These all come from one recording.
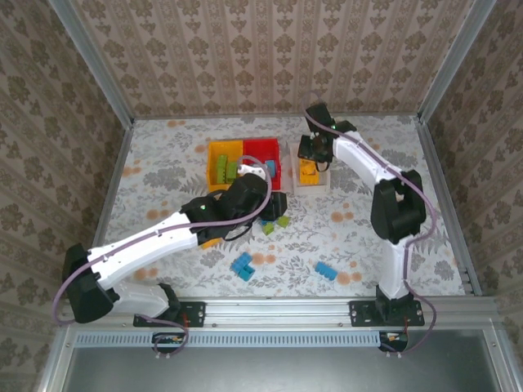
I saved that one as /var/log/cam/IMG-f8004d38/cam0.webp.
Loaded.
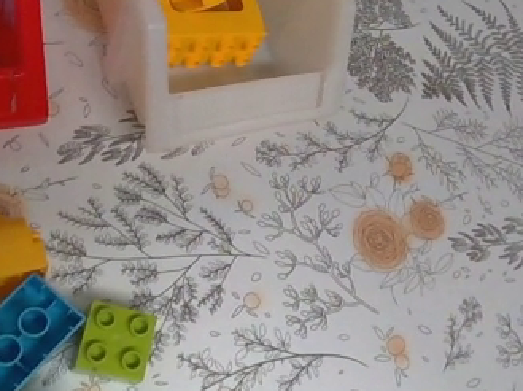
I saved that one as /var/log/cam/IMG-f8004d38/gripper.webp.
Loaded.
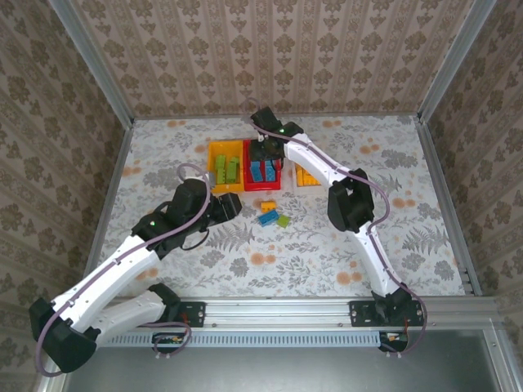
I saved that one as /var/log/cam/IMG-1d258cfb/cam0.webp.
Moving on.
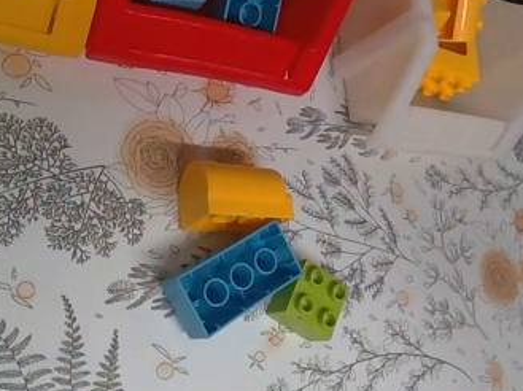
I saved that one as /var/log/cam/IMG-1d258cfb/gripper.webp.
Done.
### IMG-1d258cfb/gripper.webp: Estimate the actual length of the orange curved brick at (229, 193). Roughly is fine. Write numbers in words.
six centimetres

